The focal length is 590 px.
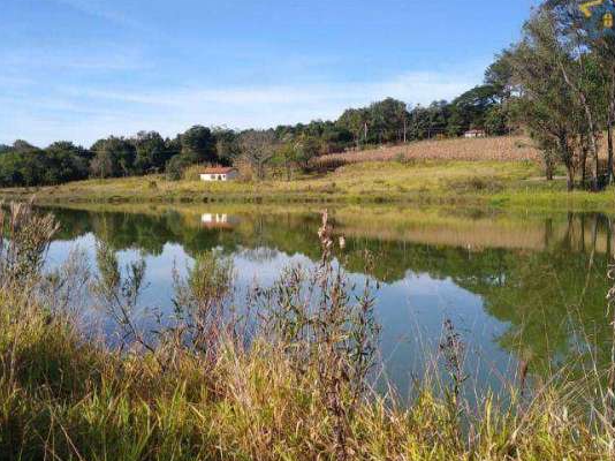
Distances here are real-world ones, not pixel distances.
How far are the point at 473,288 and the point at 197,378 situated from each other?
864 centimetres

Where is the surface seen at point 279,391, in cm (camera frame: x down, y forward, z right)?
(92, 339, -16)

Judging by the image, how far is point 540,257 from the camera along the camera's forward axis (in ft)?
51.9

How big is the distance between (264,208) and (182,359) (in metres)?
36.8

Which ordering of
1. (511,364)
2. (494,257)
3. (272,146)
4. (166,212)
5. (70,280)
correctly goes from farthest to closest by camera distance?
1. (272,146)
2. (166,212)
3. (494,257)
4. (70,280)
5. (511,364)

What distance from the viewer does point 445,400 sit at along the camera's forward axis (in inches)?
126

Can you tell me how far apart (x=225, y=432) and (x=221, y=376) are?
3.05 ft

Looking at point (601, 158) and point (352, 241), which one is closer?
point (352, 241)

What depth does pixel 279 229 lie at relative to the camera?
25.6m

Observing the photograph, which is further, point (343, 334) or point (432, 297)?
point (432, 297)

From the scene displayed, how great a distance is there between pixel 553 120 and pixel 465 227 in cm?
1302

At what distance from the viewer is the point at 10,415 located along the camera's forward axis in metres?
3.01

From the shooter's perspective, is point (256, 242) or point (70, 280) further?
point (256, 242)

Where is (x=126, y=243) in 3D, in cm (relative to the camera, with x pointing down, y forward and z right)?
(47, 2079, -639)

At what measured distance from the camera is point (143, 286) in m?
12.2

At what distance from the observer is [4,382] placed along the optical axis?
3299mm

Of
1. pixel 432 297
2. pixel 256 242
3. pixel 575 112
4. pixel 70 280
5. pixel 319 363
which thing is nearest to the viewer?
pixel 319 363

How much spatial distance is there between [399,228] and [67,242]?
43.1 ft

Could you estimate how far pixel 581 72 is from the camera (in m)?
32.7

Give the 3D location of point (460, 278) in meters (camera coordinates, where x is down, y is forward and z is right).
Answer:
(1.07, 13.19, 3.41)

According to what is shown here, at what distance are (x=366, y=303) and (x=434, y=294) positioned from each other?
8.50 meters

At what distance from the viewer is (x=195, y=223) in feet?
103

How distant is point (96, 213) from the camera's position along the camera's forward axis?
38905mm
